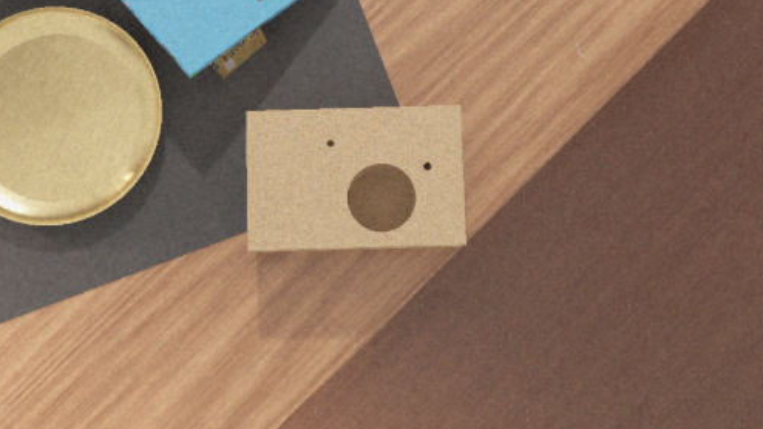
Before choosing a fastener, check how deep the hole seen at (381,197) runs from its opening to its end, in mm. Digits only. 33
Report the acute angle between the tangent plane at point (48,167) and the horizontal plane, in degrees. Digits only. 0
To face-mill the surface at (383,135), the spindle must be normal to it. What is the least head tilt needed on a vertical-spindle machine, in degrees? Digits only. 0
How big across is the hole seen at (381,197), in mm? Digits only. 40
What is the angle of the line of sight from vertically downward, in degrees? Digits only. 3
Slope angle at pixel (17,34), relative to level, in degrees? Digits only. 23
